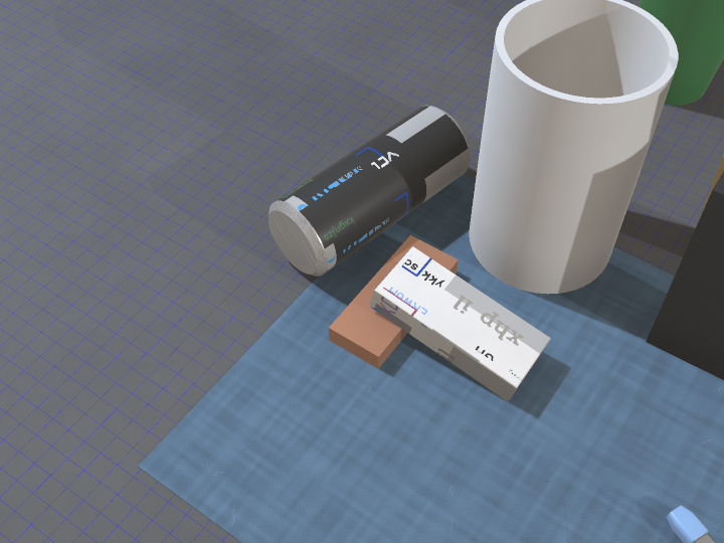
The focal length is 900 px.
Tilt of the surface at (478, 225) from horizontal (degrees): 90°
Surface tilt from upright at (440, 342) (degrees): 1°
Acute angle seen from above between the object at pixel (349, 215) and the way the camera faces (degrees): 46°
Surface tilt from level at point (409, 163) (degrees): 36°
